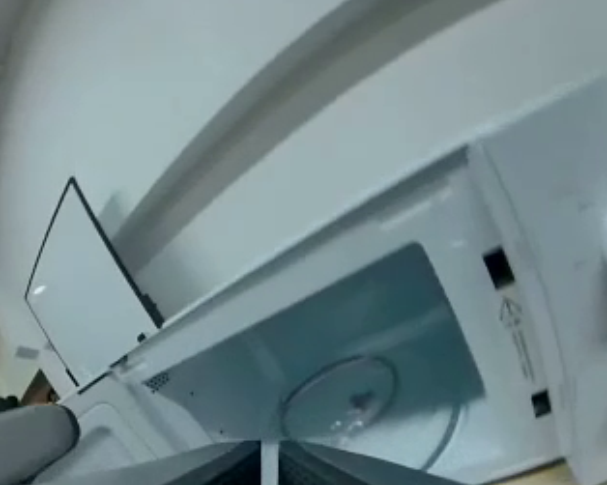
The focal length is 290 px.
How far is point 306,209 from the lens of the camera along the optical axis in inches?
38.30

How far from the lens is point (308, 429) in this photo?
32.6 centimetres

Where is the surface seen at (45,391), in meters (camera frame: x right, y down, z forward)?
(-2.711, 1.435, 2.111)

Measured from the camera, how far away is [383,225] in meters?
0.161

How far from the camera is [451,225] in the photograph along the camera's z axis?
0.151m

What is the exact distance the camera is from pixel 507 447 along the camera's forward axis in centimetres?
16.0

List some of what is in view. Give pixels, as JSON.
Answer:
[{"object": "clear glass turntable plate", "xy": [375, 400]}]

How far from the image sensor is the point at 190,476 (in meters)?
0.061

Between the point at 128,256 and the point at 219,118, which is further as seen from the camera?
the point at 128,256

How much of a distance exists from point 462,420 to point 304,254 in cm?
21.1

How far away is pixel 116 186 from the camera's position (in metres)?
1.068

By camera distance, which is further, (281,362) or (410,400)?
(281,362)

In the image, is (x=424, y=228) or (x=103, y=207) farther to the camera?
(x=103, y=207)

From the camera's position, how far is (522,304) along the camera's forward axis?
0.146 m

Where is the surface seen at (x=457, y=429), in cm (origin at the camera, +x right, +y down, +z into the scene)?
(14.0, 15.7, 20.8)

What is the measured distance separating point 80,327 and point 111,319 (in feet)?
1.094

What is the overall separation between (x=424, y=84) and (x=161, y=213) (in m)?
1.066

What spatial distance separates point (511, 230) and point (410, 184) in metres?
0.056
